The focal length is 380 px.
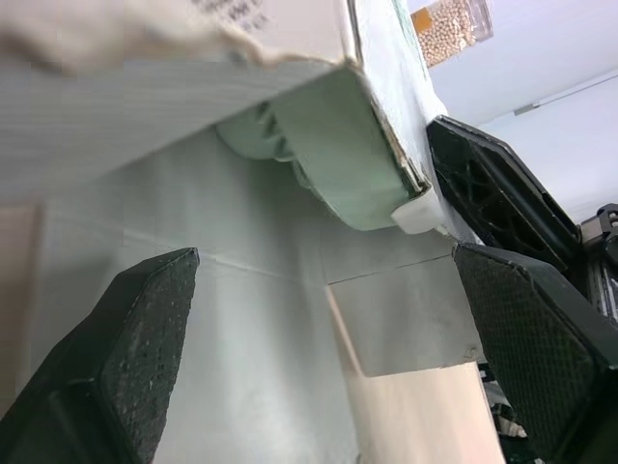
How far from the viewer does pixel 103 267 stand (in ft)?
0.334

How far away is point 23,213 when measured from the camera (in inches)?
3.50

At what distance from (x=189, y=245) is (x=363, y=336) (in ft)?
0.432

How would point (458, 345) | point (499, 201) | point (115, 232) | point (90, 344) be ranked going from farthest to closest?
point (458, 345) > point (499, 201) > point (115, 232) > point (90, 344)

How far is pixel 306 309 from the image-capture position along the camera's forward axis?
7.72 inches

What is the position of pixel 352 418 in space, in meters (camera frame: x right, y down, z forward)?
(0.022, 0.098, 0.203)

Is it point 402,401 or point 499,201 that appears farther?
point 402,401

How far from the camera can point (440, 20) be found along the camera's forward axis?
441 mm

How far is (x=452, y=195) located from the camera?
154 mm

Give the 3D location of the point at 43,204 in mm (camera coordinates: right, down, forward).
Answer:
(-66, -8, 93)

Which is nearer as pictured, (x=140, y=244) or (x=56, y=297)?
(x=56, y=297)

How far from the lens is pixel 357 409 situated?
213 mm

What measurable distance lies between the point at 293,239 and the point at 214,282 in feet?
0.235

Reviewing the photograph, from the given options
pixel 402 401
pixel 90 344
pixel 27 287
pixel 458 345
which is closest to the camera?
pixel 90 344

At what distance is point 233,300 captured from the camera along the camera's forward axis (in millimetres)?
145

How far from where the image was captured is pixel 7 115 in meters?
0.059

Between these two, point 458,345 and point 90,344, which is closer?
point 90,344

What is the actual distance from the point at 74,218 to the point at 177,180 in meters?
0.041

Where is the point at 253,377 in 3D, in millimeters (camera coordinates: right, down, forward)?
(-22, 53, 142)

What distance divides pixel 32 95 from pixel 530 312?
0.296 feet

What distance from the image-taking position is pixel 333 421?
0.604 feet

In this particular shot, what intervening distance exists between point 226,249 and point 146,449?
89 millimetres

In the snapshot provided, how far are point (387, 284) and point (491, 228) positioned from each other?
7.5cm
